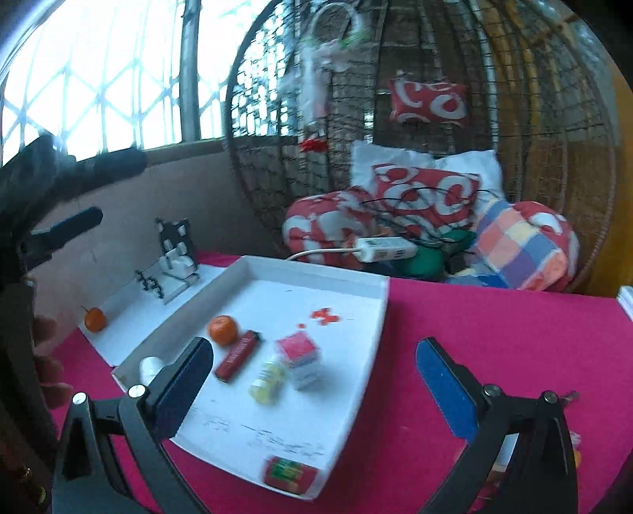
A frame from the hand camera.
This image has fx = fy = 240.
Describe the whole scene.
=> A white tray holding small items, including an orange fruit, a dark red bar and a pink and white box, sits on a bright pink cloth. Black gripper jaws reach in from the bottom, and another dark mechanical device is at the left. Behind the table is a woven hanging-style chair filled with patterned cushions, next to a bright window.
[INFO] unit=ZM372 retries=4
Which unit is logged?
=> ZM372
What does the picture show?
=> It shows a gripper's view of a pink-covered table with a white tray of small objects, in front of a wicker chair full of cushions.
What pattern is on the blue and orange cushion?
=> It has a plaid check pattern.
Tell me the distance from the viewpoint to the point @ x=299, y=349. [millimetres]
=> 218
